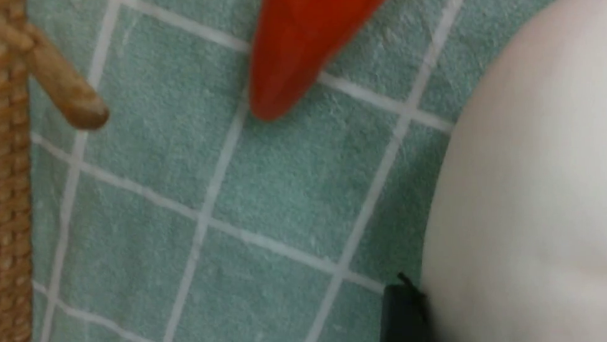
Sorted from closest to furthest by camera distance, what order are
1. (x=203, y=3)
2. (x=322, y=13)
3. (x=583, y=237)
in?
(x=583, y=237) → (x=322, y=13) → (x=203, y=3)

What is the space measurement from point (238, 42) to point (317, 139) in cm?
3.1

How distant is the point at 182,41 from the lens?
0.144 meters

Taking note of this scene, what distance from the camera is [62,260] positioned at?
0.551ft

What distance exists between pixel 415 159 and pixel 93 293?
0.102 metres

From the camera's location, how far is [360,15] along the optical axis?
0.398 ft

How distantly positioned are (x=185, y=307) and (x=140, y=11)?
8.1 cm

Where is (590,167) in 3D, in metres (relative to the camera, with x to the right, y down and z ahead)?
(0.042, -0.001, 0.081)

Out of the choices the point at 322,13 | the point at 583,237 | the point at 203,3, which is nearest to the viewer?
the point at 583,237

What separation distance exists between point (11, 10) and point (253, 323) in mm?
103

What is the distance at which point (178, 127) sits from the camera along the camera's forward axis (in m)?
0.149

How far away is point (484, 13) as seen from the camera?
0.124 m

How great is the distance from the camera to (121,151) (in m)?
0.155

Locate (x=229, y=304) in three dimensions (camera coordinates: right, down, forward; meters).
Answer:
(-0.021, 0.037, 0.156)

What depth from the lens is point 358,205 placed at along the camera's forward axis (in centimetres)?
14.0

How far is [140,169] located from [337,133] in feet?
0.184

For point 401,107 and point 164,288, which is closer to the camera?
point 401,107

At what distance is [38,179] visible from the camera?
0.539 feet

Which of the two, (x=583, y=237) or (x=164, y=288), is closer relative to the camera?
(x=583, y=237)

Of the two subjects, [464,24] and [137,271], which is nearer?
[464,24]

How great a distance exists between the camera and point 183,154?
15.1 cm

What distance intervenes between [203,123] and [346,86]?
0.039 metres

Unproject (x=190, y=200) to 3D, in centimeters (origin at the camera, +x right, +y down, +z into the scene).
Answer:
(-3.0, 0.8, 15.3)
